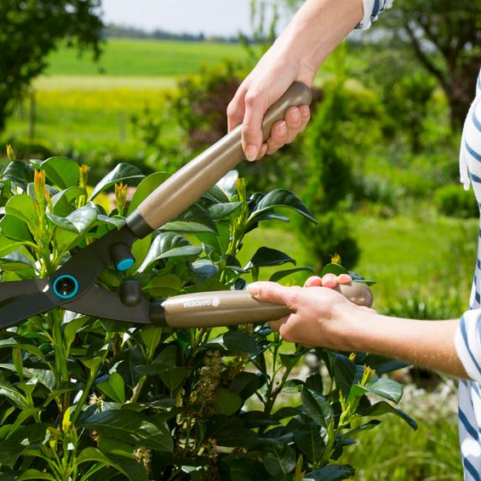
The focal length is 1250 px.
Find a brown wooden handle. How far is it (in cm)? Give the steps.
Pixel: (233, 308)
Endpoints: (151, 315), (371, 294)
Size in the image = √((371 − 151)² + (315 − 294)²) = 221 px
Physical size ≈ 23.8 cm
Distance = focal length × physical size ÷ size in the image = 1250 × 23.8 ÷ 221 = 134.6 cm
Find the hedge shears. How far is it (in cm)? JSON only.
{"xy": [106, 253], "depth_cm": 137.2}
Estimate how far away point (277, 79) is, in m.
1.43
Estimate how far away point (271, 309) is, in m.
1.34
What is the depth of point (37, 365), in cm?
143.8
